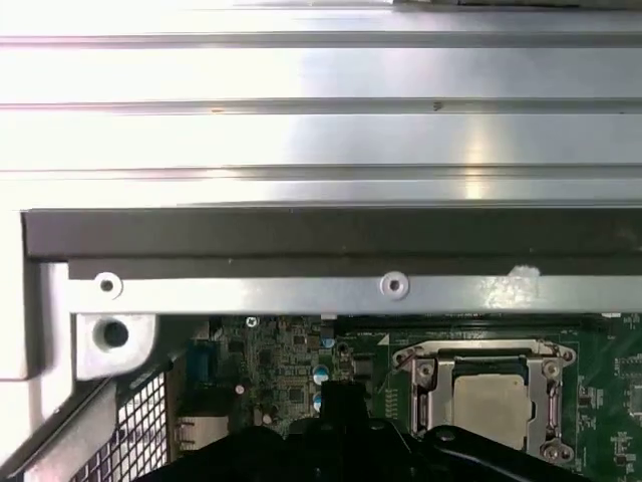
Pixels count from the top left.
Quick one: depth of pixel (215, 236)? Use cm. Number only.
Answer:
6.8
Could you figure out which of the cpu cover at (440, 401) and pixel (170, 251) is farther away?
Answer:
cpu cover at (440, 401)
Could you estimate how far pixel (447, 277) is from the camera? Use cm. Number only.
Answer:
6.9
